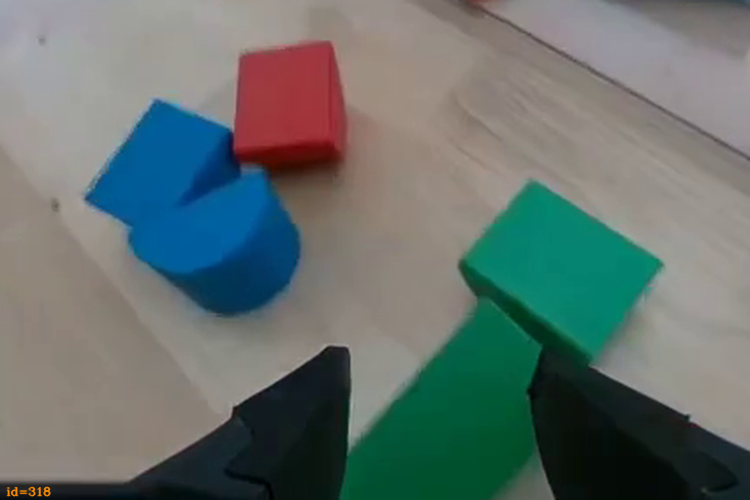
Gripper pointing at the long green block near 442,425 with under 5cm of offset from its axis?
Yes
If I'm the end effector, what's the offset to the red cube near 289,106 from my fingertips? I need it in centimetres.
Left: 4.2cm / up: 4.1cm / forward: 7.7cm
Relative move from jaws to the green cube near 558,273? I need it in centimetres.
Right: 2.7cm / up: 0.8cm / forward: 2.8cm
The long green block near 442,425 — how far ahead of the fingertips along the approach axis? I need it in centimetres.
~1.2cm
